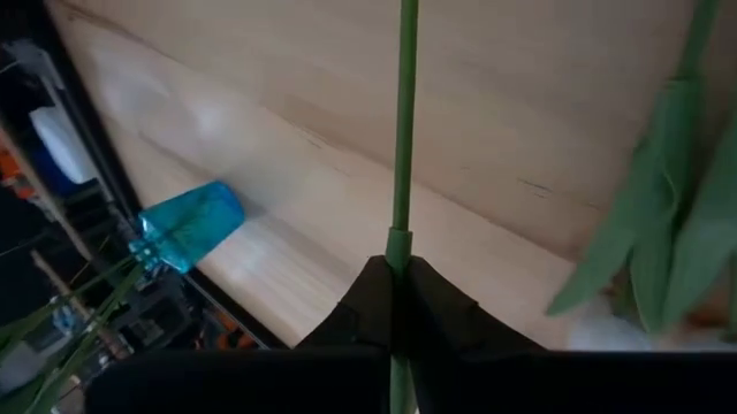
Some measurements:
<question>Depth-wise, how much farther is point (293,332) than point (644,148)? (Unit: inches)</question>
<answer>14.1 in.</answer>
<question>the depth at point (551,29)? (Unit: inches)</question>
<answer>5.2 in.</answer>
<question>How far from the camera would you say point (38,168) is? (Unit: inches)</question>
<answer>90.0 in.</answer>
<question>What depth would a depth sensor at the camera report for point (597,87)? (Unit: inches)</question>
<answer>5.2 in.</answer>
